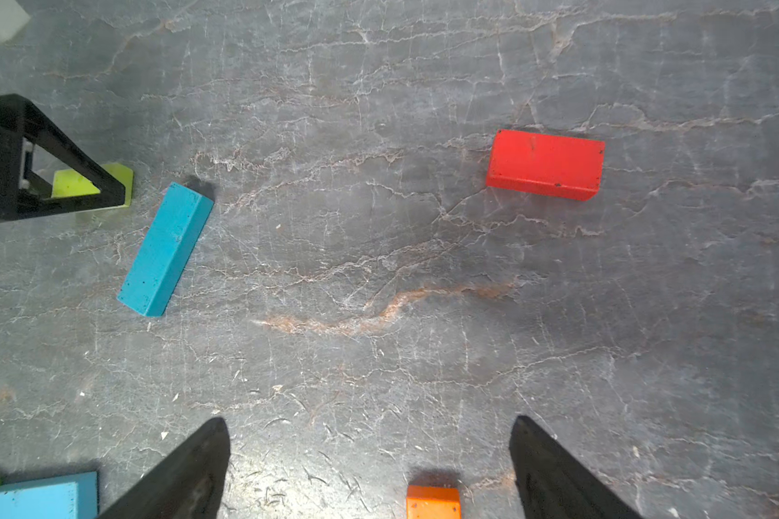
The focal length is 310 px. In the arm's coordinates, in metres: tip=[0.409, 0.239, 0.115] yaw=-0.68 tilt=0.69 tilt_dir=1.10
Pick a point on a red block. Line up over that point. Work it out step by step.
Red block: at (545, 165)
Where the gripper would land: (399, 390)
Offset right in the image ≈ 0.090 m
Offset up in the image ≈ 0.124 m
Image right, in the arm's axes = (cos(yaw), sin(yaw)) = (cos(-0.68), sin(-0.68)) = (0.778, -0.629)
Image up, in the arm's axes = (-sin(yaw), cos(yaw)) = (0.629, 0.778)
Move = offset right · image right + offset up · image up = 0.090 · (0.778, -0.629) + 0.124 · (0.629, 0.778) = (0.148, 0.040) m
New position = tip + move = (0.409, 0.239) + (0.148, 0.040) = (0.557, 0.279) m
Length of the move = √(0.148² + 0.040²) = 0.153 m
Lined up before the move (within 0.02 m)? 0.153 ≥ 0.02, so no
